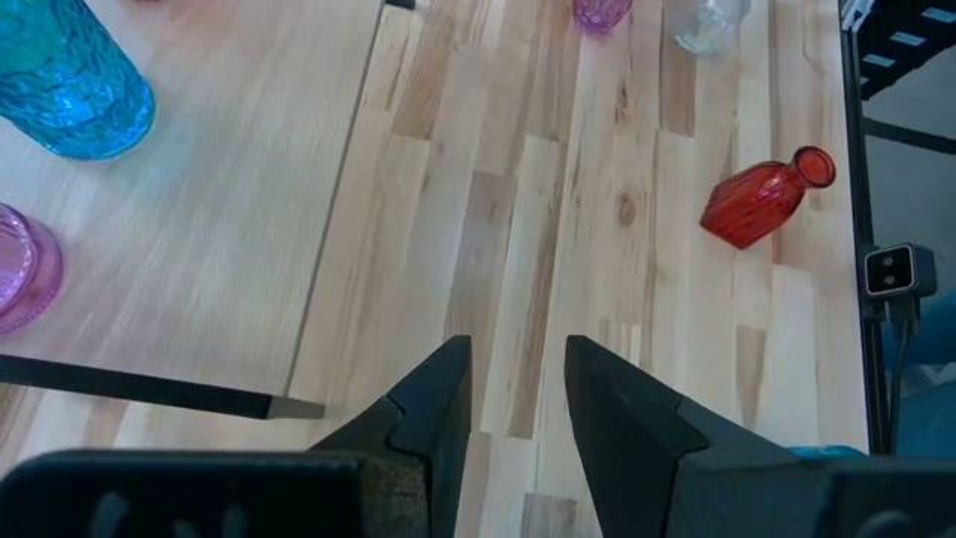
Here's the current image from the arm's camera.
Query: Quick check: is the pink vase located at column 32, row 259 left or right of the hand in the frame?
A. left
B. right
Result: A
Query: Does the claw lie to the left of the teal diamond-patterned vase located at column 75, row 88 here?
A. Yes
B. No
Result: B
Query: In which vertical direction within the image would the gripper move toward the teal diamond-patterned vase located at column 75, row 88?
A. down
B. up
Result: B
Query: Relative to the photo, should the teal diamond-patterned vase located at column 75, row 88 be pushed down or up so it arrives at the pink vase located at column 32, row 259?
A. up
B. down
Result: B
